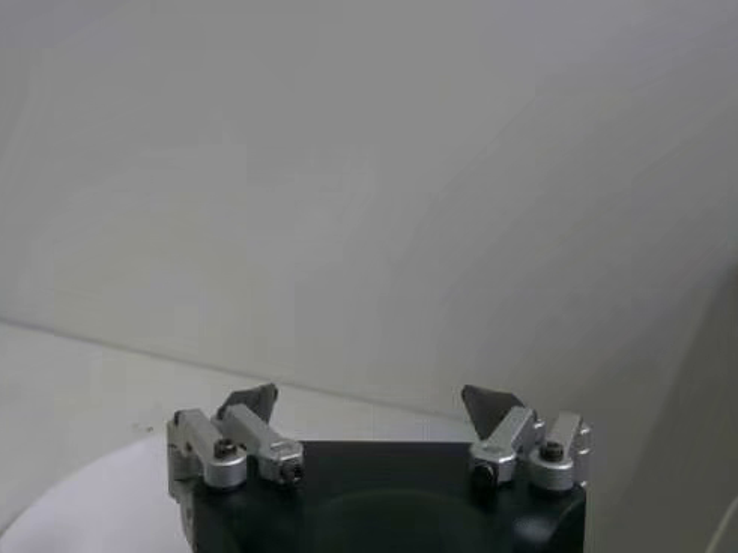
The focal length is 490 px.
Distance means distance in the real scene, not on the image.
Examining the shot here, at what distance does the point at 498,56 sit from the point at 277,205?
11.13 inches

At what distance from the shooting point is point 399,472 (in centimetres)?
15.2

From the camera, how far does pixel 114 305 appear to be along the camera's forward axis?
59.3 centimetres

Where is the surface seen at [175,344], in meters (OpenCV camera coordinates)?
(-0.243, 0.085, 0.604)

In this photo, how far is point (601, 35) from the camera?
0.505 meters

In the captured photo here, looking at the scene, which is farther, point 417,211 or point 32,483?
point 417,211

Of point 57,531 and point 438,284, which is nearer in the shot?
point 57,531

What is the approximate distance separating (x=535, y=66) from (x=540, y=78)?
13 millimetres

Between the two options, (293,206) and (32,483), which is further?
(293,206)

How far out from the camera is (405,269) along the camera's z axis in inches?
22.65

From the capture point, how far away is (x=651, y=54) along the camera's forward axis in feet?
1.673

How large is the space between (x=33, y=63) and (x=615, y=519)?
91.4 centimetres

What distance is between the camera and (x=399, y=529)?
12.6 centimetres

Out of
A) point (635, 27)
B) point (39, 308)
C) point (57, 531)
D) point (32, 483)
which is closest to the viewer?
point (57, 531)

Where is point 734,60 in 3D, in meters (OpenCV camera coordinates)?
(0.369, -0.218, 0.512)

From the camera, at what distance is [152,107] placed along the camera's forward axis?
0.540 meters

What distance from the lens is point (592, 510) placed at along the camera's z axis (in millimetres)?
662

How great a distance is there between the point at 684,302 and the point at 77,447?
2.155 feet

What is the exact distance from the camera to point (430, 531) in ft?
0.413

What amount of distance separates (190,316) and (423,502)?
1.687ft

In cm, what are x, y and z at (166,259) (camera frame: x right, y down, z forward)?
(-24.3, -2.1, 57.8)

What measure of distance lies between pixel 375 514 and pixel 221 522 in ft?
0.131

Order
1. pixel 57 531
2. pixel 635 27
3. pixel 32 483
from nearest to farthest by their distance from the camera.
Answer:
pixel 57 531, pixel 32 483, pixel 635 27
